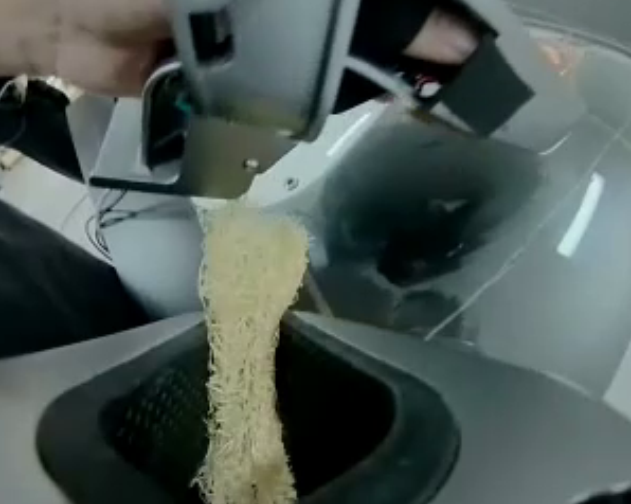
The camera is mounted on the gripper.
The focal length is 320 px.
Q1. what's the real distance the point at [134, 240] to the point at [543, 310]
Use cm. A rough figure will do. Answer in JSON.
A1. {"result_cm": 30}

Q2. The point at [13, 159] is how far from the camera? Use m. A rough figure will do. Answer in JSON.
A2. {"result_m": 2.47}

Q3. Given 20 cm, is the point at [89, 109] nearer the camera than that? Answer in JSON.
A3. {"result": false}

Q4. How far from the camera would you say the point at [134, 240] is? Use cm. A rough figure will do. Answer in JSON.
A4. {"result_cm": 26}

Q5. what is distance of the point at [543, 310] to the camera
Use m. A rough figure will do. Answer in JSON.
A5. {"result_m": 0.17}

